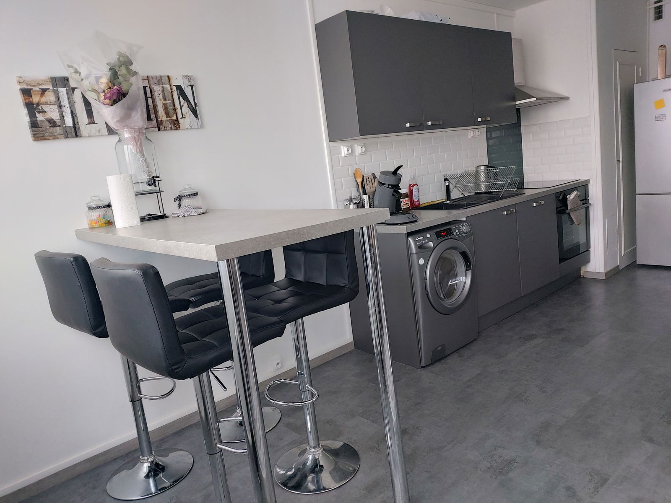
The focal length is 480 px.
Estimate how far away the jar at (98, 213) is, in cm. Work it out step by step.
Endpoints: (97, 195), (97, 227)
Actual size ≈ 15.0 cm
Size in pixels = 227 - 195 = 32 px
Depth = focal length × actual size / size in pixels = 480 × 15.0 / 32 = 225.0 cm
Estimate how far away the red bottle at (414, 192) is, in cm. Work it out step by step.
Endpoints: (412, 172), (415, 208)
Actual size ≈ 27.1 cm
Size in pixels = √((415 - 412)² + (208 - 172)²) = 36 px
Depth = focal length × actual size / size in pixels = 480 × 27.1 / 36 = 361.3 cm
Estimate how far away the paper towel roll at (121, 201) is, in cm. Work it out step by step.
Endpoints: (118, 174), (128, 227)
Actual size ≈ 23.1 cm
Size in pixels = √((128 - 118)² + (227 - 174)²) = 54 px
Depth = focal length × actual size / size in pixels = 480 × 23.1 / 54 = 205.3 cm
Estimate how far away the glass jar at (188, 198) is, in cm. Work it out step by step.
Endpoints: (173, 199), (200, 199)
Actual size ≈ 13.8 cm
Size in pixels = 200 - 173 = 27 px
Depth = focal length × actual size / size in pixels = 480 × 13.8 / 27 = 245.3 cm
